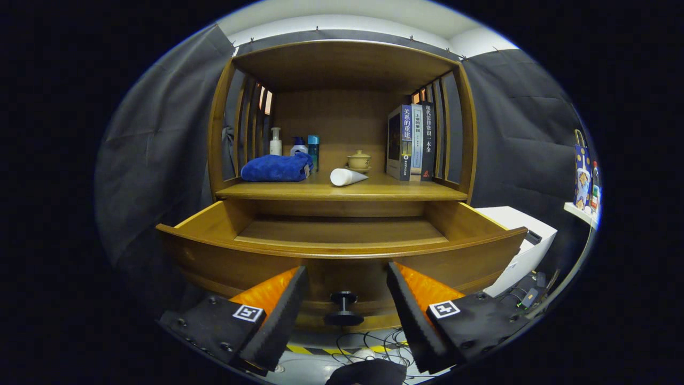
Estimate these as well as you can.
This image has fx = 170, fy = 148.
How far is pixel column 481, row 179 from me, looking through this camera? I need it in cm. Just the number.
106.4
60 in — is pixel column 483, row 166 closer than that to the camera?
yes
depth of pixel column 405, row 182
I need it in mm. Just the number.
458
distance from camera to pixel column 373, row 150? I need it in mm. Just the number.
669
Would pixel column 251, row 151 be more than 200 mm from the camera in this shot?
yes
